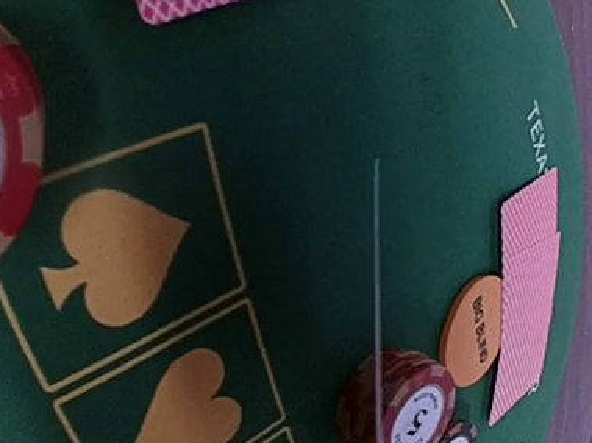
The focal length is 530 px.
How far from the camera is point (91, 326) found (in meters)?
0.107

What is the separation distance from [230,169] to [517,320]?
17.1cm

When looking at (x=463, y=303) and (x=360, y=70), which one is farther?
(x=463, y=303)

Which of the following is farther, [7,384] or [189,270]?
[189,270]

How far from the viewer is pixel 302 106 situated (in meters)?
0.133

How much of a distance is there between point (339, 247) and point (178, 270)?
0.166 feet

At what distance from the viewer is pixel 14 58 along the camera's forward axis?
70 millimetres

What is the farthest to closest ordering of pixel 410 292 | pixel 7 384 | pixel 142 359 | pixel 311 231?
pixel 410 292 → pixel 311 231 → pixel 142 359 → pixel 7 384

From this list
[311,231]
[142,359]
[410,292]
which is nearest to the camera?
[142,359]

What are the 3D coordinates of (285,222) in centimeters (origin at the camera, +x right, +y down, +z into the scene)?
(-0.3, 0.0, 13.6)

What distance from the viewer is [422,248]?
177 mm

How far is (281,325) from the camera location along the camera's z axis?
142 mm

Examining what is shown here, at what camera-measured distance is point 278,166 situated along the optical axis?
13.2cm

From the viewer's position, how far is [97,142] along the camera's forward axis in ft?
0.334

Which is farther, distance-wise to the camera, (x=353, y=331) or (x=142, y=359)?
(x=353, y=331)

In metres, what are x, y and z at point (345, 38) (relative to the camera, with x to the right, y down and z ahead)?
(0.013, -0.050, 0.138)

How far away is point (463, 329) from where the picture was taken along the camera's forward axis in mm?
197

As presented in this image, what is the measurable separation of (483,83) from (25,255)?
6.37 inches

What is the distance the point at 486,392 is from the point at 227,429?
0.144 m

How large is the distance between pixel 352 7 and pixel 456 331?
0.126 m

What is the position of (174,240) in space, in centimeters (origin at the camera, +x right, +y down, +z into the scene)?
(-2.7, 0.4, 11.7)

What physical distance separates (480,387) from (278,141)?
0.521 ft

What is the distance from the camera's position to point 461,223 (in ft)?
0.621
